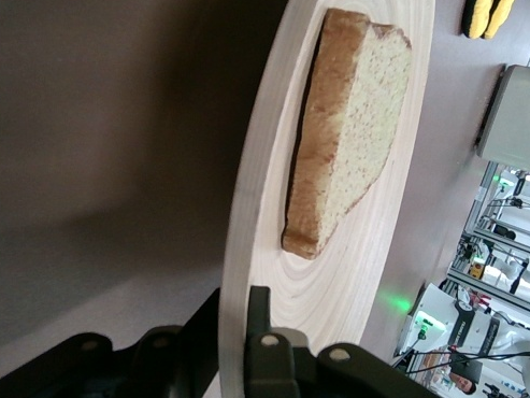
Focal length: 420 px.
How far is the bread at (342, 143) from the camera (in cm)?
17.4
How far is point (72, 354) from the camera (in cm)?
11.1
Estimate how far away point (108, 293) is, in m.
0.17
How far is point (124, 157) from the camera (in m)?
0.15
